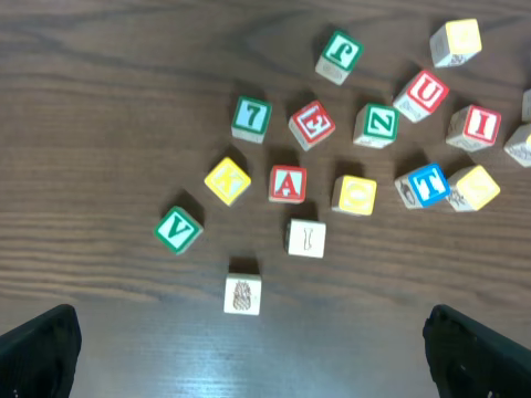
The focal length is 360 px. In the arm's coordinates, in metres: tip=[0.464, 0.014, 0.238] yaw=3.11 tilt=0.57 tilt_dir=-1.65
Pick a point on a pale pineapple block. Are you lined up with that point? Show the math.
Pale pineapple block: at (242, 285)
Going straight down, the gripper lands at: (239, 263)
Gap right in the image ~ 0.003 m
Gap up in the image ~ -0.016 m
Image right, in the arm's axes = (cos(yaw), sin(yaw)) = (cos(3.11), sin(3.11)) = (-1.000, 0.032)
Image up, in the arm's axes = (-sin(yaw), cos(yaw)) = (-0.032, -1.000)
Move = gap right * image right + gap up * image up = 0.003 * (-1.000, 0.032) + (-0.016) * (-0.032, -1.000) = (-0.002, 0.016) m
Goal = tip + move = (0.464, 0.014) + (-0.002, 0.016) = (0.462, 0.030) m
Length of the move = sqrt((-0.002)**2 + 0.016**2) = 0.016 m
Lined up (within 0.02 m)? 0.016 < 0.02, so yes
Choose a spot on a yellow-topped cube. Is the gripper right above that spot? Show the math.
Yellow-topped cube: at (355, 189)
Going straight down, the gripper lands at: (239, 263)
Gap right in the image ~ 0.100 m
Gap up in the image ~ 0.067 m
Image right, in the arm's axes = (cos(yaw), sin(yaw)) = (cos(3.11), sin(3.11)) = (-1.000, 0.032)
Image up, in the arm's axes = (-sin(yaw), cos(yaw)) = (-0.032, -1.000)
Move = gap right * image right + gap up * image up = 0.100 * (-1.000, 0.032) + 0.067 * (-0.032, -1.000) = (-0.102, -0.064) m
Goal = tip + move = (0.464, 0.014) + (-0.102, -0.064) = (0.362, -0.050) m
Length of the move = sqrt((-0.102)**2 + (-0.064)**2) = 0.120 m
Lined up (within 0.02 m)? 0.120 >= 0.02, so no
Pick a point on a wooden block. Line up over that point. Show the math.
Wooden block: at (228, 180)
Going straight down, the gripper lands at: (239, 263)
Gap right in the image ~ -0.011 m
Gap up in the image ~ 0.073 m
Image right, in the arm's axes = (cos(yaw), sin(yaw)) = (cos(3.11), sin(3.11)) = (-1.000, 0.032)
Image up, in the arm's axes = (-sin(yaw), cos(yaw)) = (-0.032, -1.000)
Move = gap right * image right + gap up * image up = -0.011 * (-1.000, 0.032) + 0.073 * (-0.032, -1.000) = (0.009, -0.073) m
Goal = tip + move = (0.464, 0.014) + (0.009, -0.073) = (0.473, -0.059) m
Length of the move = sqrt(0.009**2 + (-0.073)**2) = 0.074 m
Lined up before the move (within 0.02 m)? 0.074 >= 0.02, so no
